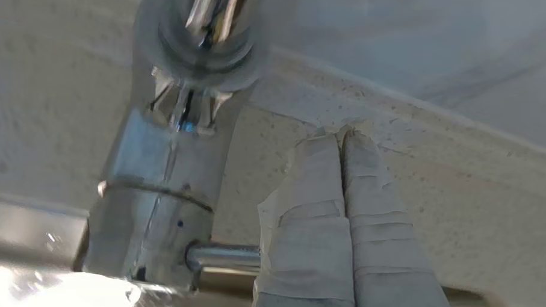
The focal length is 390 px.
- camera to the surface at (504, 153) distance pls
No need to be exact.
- 271 millimetres
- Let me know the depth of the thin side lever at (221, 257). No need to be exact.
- 147 millimetres
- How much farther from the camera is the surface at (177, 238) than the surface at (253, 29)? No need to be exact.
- 22 millimetres
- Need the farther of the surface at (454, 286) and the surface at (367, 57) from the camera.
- The surface at (454, 286)
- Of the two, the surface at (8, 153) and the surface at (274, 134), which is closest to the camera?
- The surface at (8, 153)
